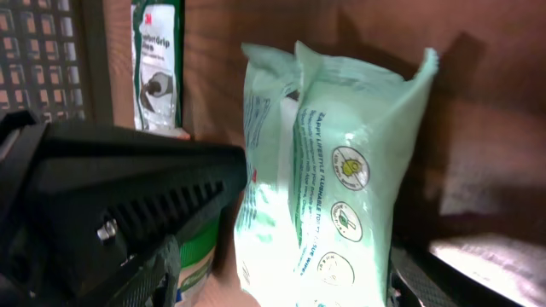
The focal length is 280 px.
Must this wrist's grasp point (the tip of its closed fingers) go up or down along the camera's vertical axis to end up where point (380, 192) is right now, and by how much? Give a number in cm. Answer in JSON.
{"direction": "up", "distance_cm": 2.4}

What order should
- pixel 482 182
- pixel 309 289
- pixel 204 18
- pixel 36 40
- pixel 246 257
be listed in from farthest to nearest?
pixel 36 40, pixel 204 18, pixel 246 257, pixel 309 289, pixel 482 182

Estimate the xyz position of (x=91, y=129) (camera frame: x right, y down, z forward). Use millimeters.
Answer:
(-73, -10, 113)

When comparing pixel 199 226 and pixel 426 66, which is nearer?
pixel 426 66

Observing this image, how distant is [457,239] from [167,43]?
0.713ft

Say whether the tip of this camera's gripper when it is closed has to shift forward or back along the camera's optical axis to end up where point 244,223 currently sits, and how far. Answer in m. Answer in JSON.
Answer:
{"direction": "forward", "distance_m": 0.027}

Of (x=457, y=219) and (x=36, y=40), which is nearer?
(x=457, y=219)

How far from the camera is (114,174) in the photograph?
9.3cm

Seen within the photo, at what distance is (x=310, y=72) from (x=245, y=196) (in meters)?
0.061

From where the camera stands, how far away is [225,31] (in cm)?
16.0

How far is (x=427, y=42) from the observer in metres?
0.077

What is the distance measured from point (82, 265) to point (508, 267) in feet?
0.422

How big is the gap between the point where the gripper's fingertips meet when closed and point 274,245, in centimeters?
1.7

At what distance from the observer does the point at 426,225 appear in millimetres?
84

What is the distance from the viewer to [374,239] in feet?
0.251

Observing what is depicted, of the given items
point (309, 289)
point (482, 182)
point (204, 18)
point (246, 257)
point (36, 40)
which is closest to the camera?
point (482, 182)

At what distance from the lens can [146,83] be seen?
9.52 inches

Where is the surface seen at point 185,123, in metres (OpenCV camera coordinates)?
(-0.070, -0.024, 0.227)

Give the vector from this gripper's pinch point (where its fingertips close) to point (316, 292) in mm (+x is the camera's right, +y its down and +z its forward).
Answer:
(16, 14, 1)

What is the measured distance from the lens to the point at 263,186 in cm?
10.6

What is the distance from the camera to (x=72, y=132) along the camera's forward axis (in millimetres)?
107

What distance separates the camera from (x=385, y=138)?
0.227ft

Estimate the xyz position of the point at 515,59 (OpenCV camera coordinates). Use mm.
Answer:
(56, -21, 63)

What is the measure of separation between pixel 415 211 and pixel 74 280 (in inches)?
4.64

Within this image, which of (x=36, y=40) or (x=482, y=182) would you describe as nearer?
(x=482, y=182)

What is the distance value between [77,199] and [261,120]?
65 millimetres

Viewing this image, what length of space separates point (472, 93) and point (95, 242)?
123 millimetres
